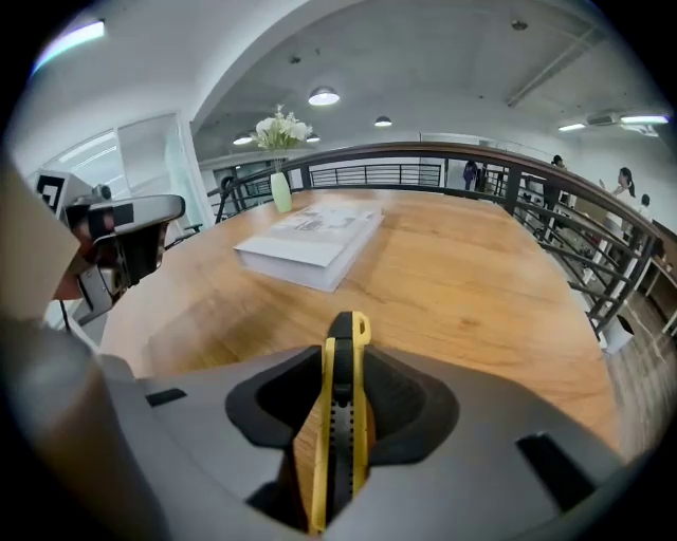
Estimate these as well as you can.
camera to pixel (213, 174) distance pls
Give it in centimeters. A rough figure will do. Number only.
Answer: 386
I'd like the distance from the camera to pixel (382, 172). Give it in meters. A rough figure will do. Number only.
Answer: 6.44
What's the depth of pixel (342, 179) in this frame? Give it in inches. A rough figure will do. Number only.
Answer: 285
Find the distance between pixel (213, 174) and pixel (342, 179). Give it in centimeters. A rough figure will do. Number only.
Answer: 554
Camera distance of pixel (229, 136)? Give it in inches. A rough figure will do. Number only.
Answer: 132
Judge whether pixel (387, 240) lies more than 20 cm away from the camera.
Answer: Yes
